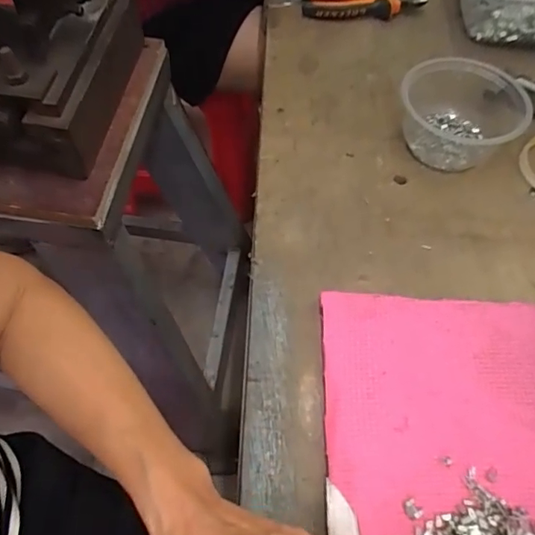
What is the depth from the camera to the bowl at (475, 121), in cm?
50.1
